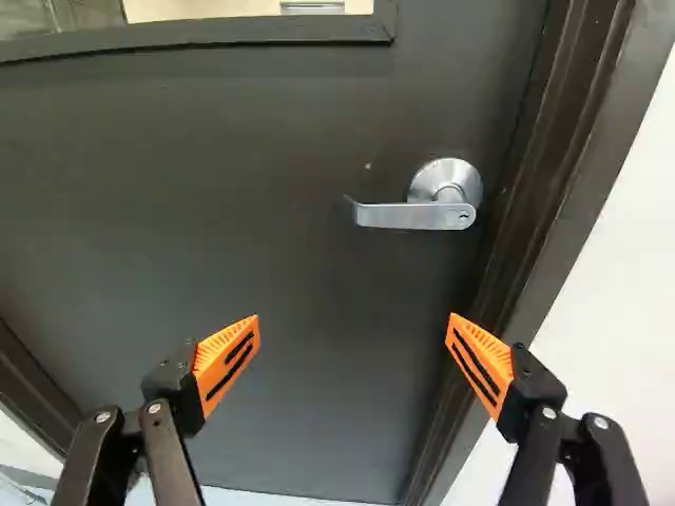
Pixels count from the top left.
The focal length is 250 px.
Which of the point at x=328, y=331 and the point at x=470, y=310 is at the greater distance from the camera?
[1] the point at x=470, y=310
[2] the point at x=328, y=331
2
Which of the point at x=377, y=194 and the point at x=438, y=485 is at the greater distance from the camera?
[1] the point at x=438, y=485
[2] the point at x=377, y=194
1
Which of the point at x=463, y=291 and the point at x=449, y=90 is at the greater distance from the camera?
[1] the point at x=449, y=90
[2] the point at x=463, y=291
2
